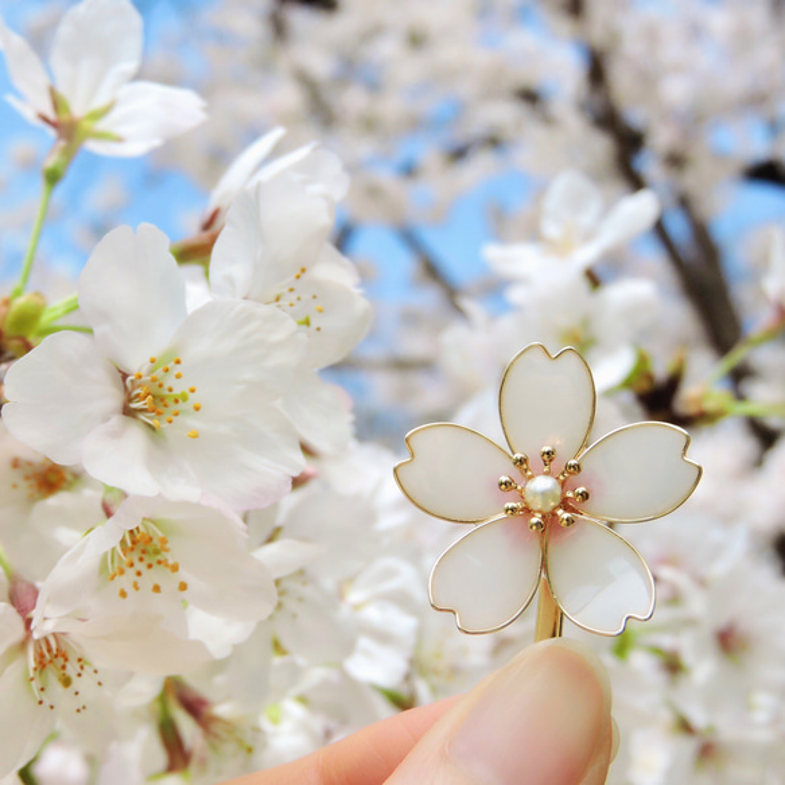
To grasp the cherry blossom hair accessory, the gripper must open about 2.5 centimeters.
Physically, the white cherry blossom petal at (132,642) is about 1.6 centimeters in length.
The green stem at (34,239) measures 0.1 centimeters across.
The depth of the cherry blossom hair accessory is 10.4 centimeters.
